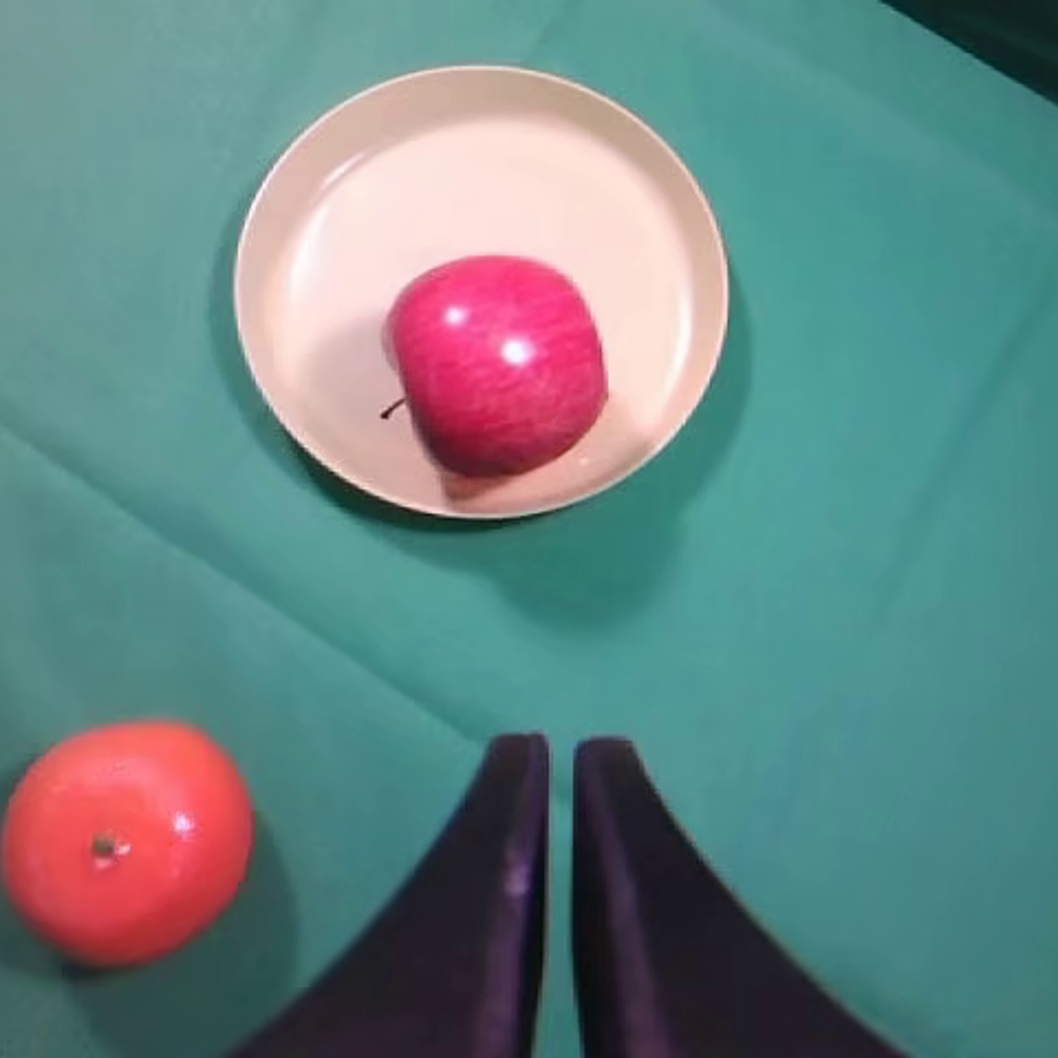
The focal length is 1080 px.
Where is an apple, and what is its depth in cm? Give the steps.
Pixel: (497, 364)
Endpoints: (464, 259), (536, 467)
Apparent span = √((536 − 464)² + (467 − 259)²) = 220 px
Real span ≈ 7.4 cm
Depth = focal length × real span / apparent span = 1080 × 7.4 / 220 = 36.3 cm
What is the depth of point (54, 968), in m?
0.325
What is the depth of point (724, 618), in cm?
36.3
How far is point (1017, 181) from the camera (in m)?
0.431
